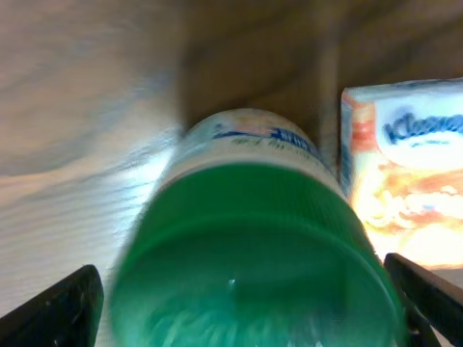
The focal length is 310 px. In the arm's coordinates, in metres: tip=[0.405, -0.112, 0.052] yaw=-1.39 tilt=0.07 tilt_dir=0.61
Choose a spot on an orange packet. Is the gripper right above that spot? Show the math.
Orange packet: at (430, 129)
Going straight down, the gripper lands at: (237, 199)
Offset right in the picture ≈ 0.069 m
Offset up in the picture ≈ 0.041 m
Picture right, in the arm's axes = (cos(yaw), sin(yaw)) = (cos(-1.39), sin(-1.39)) = (0.180, -0.984)
Picture up, in the arm's axes = (-sin(yaw), cos(yaw)) = (0.984, 0.180)
Move = offset right × picture right + offset up × picture up = 0.069 × (0.180, -0.984) + 0.041 × (0.984, 0.180) = (0.053, -0.061) m
Target = tip + move = (0.405, -0.112) + (0.053, -0.061) = (0.458, -0.173) m
Distance to move = √(0.053² + (-0.061)²) = 0.081 m
Lined up (within 0.02 m)? 0.081 ≥ 0.02, so no
